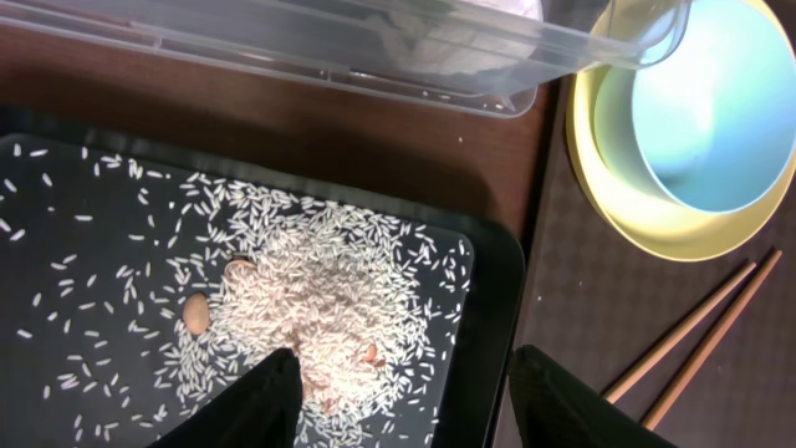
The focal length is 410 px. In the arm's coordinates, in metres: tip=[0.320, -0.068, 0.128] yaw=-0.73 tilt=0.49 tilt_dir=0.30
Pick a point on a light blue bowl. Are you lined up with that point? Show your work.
Light blue bowl: at (694, 113)
Where the gripper would land: (335, 277)
Offset right in the picture ≈ 0.241 m
Offset up in the picture ≈ 0.106 m
Picture right, in the arm's axes = (cos(yaw), sin(yaw)) = (cos(-0.73), sin(-0.73)) = (0.745, -0.667)
Picture up, in the arm's axes = (-sin(yaw), cos(yaw)) = (0.667, 0.745)
Move = offset right · picture right + offset up · picture up = 0.241 · (0.745, -0.667) + 0.106 · (0.667, 0.745) = (0.250, -0.082) m
Goal = tip + move = (0.320, -0.068) + (0.250, -0.082) = (0.570, -0.150) m
Length of the move = √(0.250² + (-0.082)²) = 0.263 m
Lined up (within 0.02 m)? 0.263 ≥ 0.02, so no
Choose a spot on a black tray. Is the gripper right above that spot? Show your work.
Black tray: at (474, 380)
Where the gripper would land: (335, 277)
Offset right in the picture ≈ 0.080 m
Offset up in the picture ≈ -0.061 m
Picture right, in the arm's axes = (cos(yaw), sin(yaw)) = (cos(-0.73), sin(-0.73)) = (0.745, -0.667)
Picture up, in the arm's axes = (-sin(yaw), cos(yaw)) = (0.667, 0.745)
Move = offset right · picture right + offset up · picture up = 0.080 · (0.745, -0.667) + (-0.061) · (0.667, 0.745) = (0.019, -0.099) m
Goal = tip + move = (0.320, -0.068) + (0.019, -0.099) = (0.339, -0.167) m
Length of the move = √(0.019² + (-0.099)²) = 0.101 m
Lined up (within 0.02 m)? 0.101 ≥ 0.02, so no
